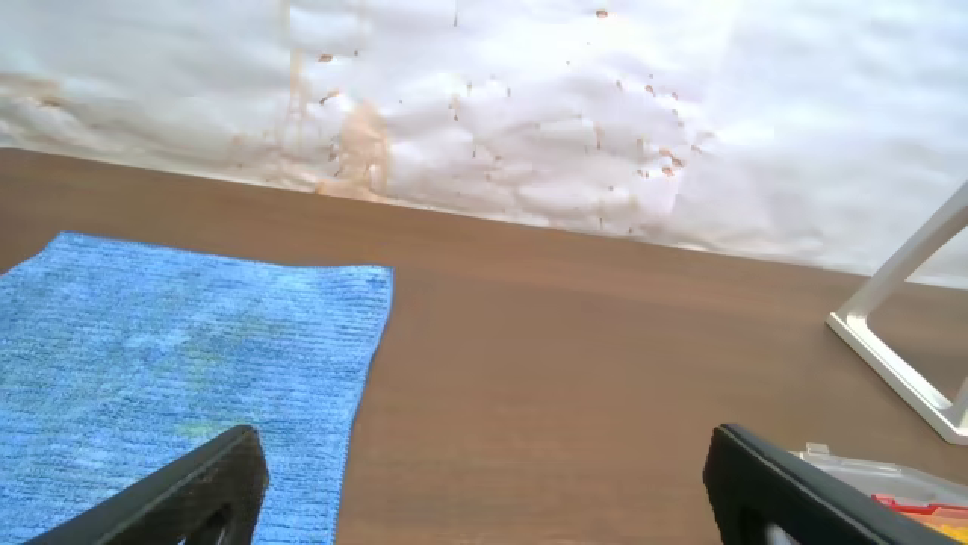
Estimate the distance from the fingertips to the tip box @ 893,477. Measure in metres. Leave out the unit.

0.392

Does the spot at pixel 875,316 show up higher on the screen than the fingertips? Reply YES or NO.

YES

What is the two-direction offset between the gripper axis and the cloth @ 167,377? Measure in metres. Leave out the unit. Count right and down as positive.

(-0.211, 0.128)

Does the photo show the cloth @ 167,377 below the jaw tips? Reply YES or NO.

NO

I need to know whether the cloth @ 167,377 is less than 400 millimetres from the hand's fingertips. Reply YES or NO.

YES

